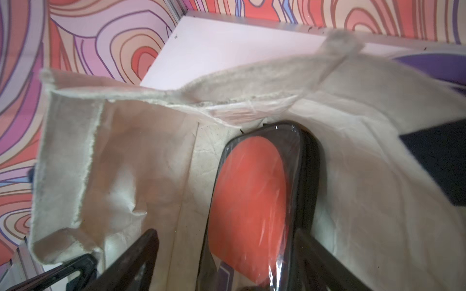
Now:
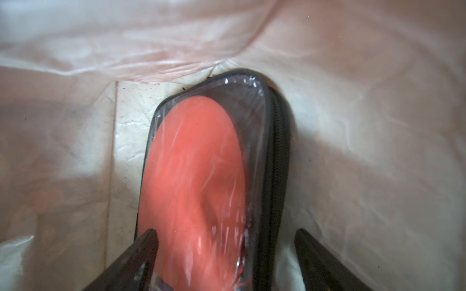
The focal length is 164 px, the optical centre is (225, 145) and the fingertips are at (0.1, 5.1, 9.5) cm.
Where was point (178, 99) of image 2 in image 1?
[243, 137]
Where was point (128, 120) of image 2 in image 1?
[201, 148]
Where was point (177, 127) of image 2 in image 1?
[241, 156]
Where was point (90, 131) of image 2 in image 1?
[180, 154]
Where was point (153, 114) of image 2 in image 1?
[224, 146]
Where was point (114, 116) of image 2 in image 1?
[193, 145]
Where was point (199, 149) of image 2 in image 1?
[256, 170]
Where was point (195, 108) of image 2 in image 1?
[254, 144]
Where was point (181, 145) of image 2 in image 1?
[244, 167]
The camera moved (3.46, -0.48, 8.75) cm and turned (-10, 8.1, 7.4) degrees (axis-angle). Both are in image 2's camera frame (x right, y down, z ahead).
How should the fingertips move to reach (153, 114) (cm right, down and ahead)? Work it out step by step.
Match in image 1: (224, 146)
Lens distortion: small
Corrected for the turn = (224, 146) rotated by (10, -8.1, -7.4) degrees = (199, 119)
Disparity in x = 199 − 153 = 46 px
Pixels from centre = 199 − 225 = -26 px
Depth = (focal length × move right − pixels from centre × move ahead) / disparity = (164 × 3.46 − (-26) × 8.75) / 46 = (567.44 − (-227.5)) / 46 = 794.94 / 46 = 17.3 cm
Right of the camera ≈ -7.6 cm
Down from the camera ≈ -3.0 cm
From the fingertips = (right, down, depth) − fingertips = (-7.6, -3.0, 17.3) − (0.1, 5.1, 9.5) = (-7.7, -8.1, 7.8) cm
Would the fingertips close on that exact spot? no
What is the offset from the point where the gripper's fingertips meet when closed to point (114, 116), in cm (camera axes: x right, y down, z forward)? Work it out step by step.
Match in image 1: (193, 145)
Lens distortion: small
Corrected for the turn = (193, 145) rotated by (10, -8.1, -7.4) degrees = (166, 121)
Disparity in x = 166 − 114 = 52 px
Pixels from centre = 166 − 225 = -59 px
Depth = (focal length × move right − pixels from centre × move ahead) / disparity = (164 × 3.46 − (-59) × 8.75) / 52 = (567.44 − (-516.25)) / 52 = 1083.69 / 52 = 20.8 cm
Right of the camera ≈ -14.0 cm
Down from the camera ≈ -3.5 cm
From the fingertips = (right, down, depth) − fingertips = (-14.0, -3.5, 20.8) − (0.1, 5.1, 9.5) = (-14.1, -8.6, 11.3) cm
Would the fingertips close on that exact spot? no
